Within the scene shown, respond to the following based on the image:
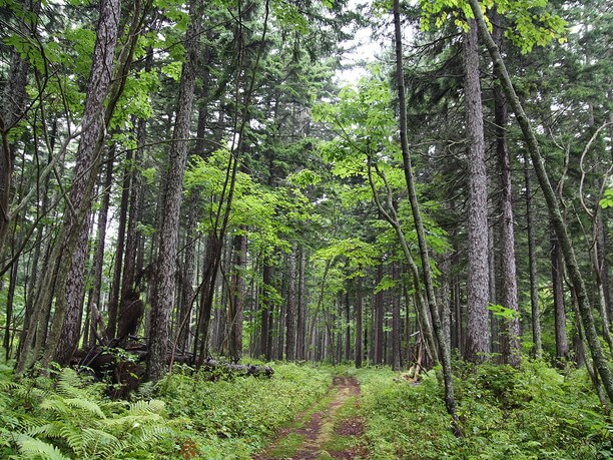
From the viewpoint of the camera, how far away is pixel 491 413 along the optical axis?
6.85m

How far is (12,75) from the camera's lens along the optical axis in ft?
38.8

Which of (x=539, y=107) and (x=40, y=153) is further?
(x=40, y=153)

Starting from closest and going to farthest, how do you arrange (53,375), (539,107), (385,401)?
(53,375) < (385,401) < (539,107)

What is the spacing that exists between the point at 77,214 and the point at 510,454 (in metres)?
5.81

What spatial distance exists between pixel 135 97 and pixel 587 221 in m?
18.8

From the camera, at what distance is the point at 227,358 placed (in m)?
16.2

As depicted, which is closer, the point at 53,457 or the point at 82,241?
the point at 53,457

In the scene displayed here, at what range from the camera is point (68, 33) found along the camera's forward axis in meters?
6.74

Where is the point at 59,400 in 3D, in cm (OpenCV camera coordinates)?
(-267, 184, 414)

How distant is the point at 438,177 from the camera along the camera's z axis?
52.5 ft

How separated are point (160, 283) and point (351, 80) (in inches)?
269

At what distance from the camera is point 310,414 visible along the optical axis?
11125 millimetres

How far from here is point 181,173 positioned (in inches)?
365

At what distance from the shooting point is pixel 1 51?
1228cm

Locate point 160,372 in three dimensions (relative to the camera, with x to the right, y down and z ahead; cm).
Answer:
(-335, 327, 879)

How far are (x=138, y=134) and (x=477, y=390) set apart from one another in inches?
631

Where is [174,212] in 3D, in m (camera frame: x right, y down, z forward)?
(-3.17, -0.41, 9.20)

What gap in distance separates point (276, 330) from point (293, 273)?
13.9 m

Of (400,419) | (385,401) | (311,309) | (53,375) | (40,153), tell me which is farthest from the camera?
(311,309)

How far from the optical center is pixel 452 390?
627 centimetres

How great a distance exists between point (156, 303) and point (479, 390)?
7428mm

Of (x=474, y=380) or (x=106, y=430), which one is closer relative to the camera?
(x=106, y=430)
